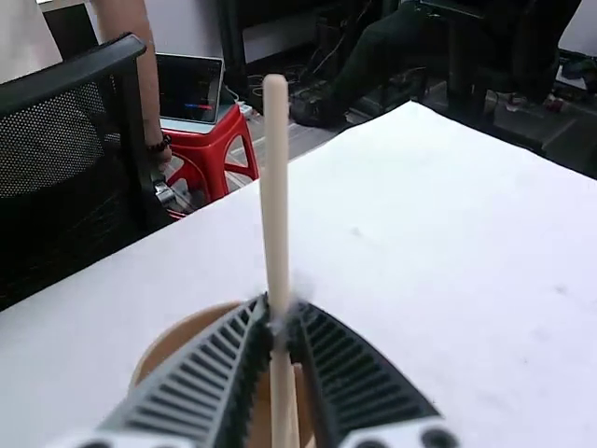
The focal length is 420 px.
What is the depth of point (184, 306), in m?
0.415
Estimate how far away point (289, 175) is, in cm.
56.8
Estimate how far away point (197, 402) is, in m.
0.086
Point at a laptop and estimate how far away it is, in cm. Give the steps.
Location: (191, 89)
Edges: (190, 56), (190, 122)
Size in pixels = 122 - 56 = 66 px
Physical size ≈ 19.3 cm
Distance from the camera = focal length · physical size / size in pixels = 420 · 19.3 / 66 = 122.8 cm
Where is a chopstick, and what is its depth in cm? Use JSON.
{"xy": [275, 187], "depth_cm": 12.4}
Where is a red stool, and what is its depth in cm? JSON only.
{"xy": [210, 154], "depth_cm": 125.2}
